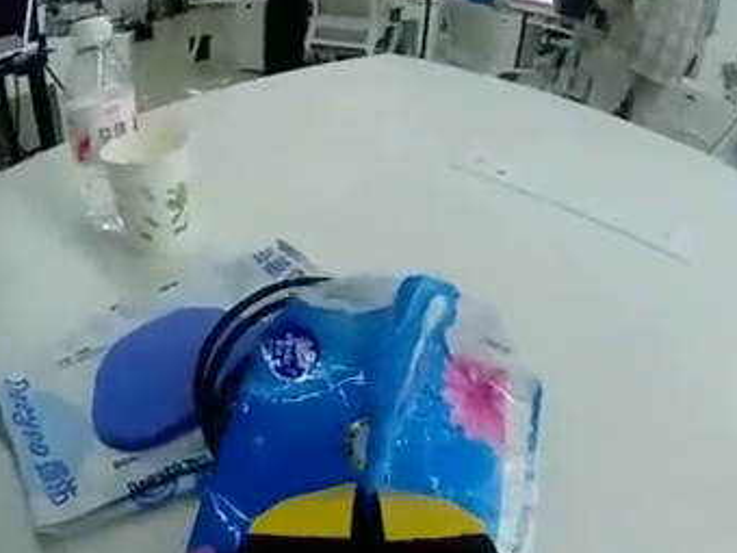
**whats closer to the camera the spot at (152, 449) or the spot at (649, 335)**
spot at (152, 449)

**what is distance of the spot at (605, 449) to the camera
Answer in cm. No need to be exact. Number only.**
21

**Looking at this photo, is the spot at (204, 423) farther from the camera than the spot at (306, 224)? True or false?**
false

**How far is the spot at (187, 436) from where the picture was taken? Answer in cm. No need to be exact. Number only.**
20

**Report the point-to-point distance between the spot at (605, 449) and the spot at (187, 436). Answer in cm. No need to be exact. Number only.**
22

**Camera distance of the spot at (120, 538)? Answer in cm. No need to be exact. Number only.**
15

